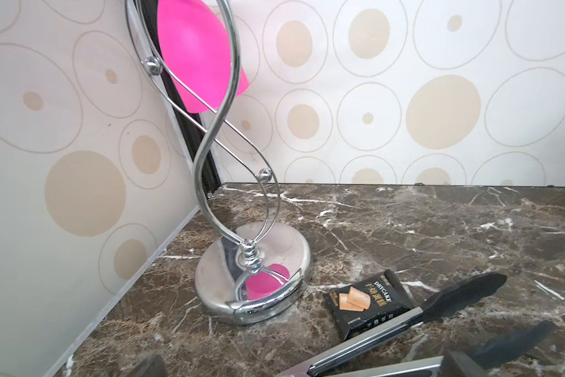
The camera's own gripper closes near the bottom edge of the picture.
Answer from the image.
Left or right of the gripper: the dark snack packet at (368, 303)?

right

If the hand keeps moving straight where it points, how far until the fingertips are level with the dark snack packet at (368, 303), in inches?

5.6

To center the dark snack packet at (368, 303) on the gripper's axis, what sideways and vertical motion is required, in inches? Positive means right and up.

2.5, -4.3

